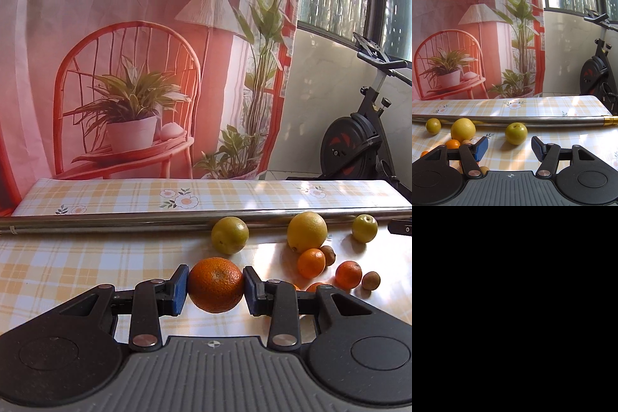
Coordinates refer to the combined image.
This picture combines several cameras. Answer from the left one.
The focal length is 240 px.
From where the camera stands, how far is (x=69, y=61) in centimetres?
35.6

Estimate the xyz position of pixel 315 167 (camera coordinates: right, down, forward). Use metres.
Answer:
(0.774, -0.281, 1.539)

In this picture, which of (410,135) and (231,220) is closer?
(231,220)

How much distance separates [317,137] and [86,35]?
1.48 metres

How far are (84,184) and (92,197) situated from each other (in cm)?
6.1

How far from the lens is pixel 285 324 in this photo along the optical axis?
6.6 cm

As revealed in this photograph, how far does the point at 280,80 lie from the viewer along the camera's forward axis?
0.84 m

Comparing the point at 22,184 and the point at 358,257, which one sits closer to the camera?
the point at 358,257

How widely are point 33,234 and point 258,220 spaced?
337mm

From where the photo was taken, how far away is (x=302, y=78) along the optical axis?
1189 mm

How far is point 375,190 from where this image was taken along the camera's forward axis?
49.6 centimetres

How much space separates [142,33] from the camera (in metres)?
0.42

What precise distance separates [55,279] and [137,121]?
0.43m

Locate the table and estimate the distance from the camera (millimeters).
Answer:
(60, 263), 256 millimeters

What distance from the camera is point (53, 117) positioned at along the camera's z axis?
1.319 ft

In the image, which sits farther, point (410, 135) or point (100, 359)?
point (410, 135)

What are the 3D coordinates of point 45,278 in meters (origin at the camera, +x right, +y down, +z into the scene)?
(-0.198, 0.086, 0.232)

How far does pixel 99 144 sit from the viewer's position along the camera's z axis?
0.52 meters
